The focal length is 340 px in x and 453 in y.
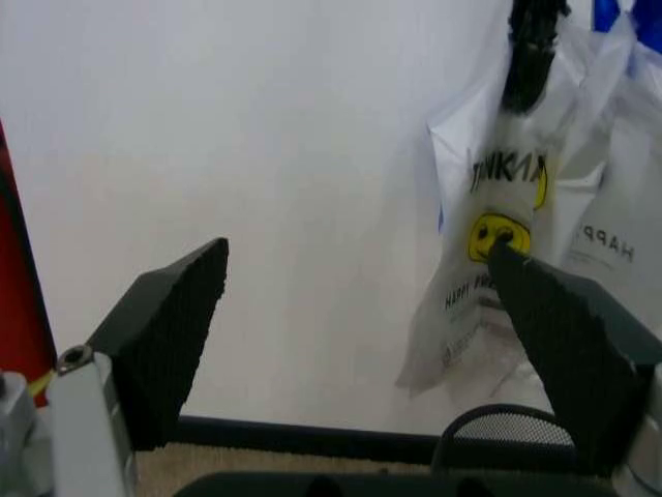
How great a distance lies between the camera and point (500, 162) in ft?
1.59

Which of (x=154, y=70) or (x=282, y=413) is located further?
(x=282, y=413)

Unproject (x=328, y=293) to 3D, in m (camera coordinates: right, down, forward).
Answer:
(-0.001, 0.057, 0.579)

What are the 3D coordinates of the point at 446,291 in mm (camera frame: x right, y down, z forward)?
(175, 47, 503)

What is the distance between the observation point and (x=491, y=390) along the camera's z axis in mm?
595

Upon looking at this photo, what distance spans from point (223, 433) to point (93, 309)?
0.30 m

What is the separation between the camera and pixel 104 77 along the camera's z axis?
1.661ft

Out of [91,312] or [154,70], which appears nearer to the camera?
[154,70]

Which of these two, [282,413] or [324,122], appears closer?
[324,122]

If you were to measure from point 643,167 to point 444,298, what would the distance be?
290 mm

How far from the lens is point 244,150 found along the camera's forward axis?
0.52 meters

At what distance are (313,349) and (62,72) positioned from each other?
1.695ft

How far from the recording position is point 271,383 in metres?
0.63

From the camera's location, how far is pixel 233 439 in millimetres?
668

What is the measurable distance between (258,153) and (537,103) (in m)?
0.40

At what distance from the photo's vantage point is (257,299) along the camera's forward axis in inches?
23.19

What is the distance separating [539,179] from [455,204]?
4.86 inches

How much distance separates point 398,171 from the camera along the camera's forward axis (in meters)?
0.52

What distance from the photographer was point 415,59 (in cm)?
47.7

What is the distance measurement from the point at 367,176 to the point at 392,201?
0.163ft

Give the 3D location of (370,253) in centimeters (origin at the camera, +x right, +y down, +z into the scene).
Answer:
(6.9, 0.5, 55.6)
